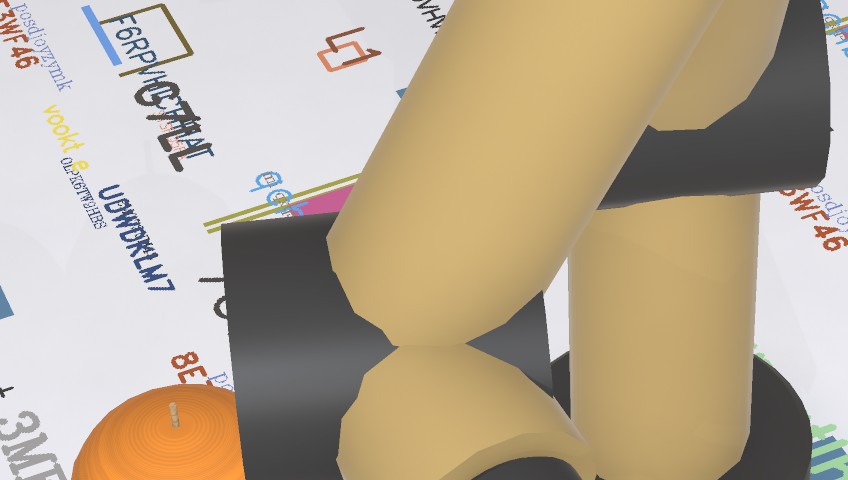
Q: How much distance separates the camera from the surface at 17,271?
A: 1137 mm
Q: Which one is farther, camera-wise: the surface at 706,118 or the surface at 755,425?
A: The surface at 755,425
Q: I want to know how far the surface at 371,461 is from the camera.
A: 787 mm
